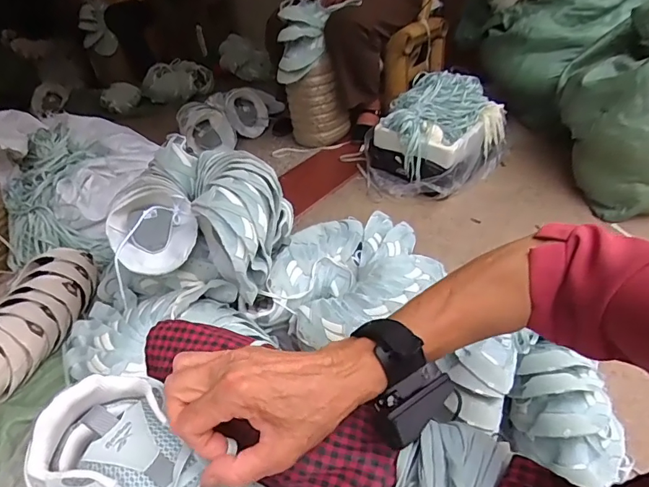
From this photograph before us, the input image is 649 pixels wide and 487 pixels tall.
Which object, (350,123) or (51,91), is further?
(51,91)

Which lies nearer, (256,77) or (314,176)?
(314,176)

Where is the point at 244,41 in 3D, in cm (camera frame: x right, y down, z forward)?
(-40.6, -101.2, 224.3)

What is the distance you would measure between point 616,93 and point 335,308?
91.5cm

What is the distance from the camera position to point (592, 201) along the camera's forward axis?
1.256 metres

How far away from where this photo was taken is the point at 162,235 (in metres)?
0.831

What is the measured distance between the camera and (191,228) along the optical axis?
0.846 m

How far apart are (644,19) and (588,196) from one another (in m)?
0.484

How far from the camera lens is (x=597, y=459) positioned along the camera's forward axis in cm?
67.6

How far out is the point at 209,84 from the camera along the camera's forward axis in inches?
86.44

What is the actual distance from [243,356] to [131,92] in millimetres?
2136

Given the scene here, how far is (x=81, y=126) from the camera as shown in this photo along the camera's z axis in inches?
51.51

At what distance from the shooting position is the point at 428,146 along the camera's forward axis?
1.262m

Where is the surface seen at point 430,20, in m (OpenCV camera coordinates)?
(0.370, -0.785, 1.614)

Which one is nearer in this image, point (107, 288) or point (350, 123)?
point (107, 288)

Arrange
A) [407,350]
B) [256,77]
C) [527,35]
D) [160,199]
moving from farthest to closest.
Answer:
[256,77], [527,35], [160,199], [407,350]

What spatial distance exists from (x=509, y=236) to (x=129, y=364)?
1000mm

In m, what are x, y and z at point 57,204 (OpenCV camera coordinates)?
(-0.673, -0.098, 1.094)

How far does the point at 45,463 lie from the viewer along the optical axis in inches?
12.41

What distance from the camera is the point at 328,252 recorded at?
96.8cm

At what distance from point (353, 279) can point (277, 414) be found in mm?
662

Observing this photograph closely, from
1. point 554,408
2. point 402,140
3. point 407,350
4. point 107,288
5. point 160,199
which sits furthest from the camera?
point 402,140

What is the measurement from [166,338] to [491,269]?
30.4cm
